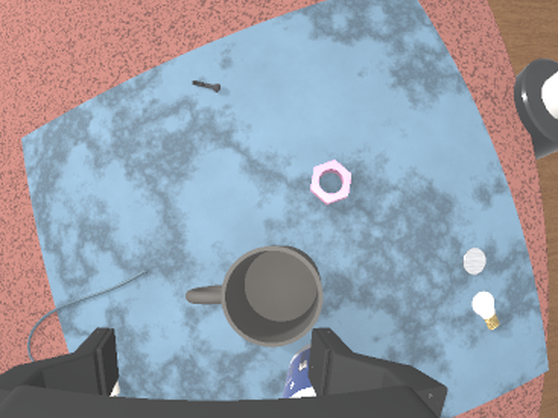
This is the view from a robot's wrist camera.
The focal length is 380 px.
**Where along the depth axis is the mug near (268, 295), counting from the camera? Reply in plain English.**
32.2 cm.

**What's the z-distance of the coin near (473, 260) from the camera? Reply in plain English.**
About 30.9 cm.

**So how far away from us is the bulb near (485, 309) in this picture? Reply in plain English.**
28.7 cm from the camera.

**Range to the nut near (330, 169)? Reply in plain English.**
It's about 31.6 cm away.

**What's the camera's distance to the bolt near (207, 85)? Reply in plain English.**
Around 34.2 cm.

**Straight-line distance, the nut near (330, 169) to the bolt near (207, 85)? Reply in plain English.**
Close to 14.2 cm.

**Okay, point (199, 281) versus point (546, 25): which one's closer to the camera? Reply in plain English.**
Pretty sure it's point (199, 281).

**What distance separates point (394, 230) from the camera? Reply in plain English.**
Point (394, 230) sits about 32.0 cm away.

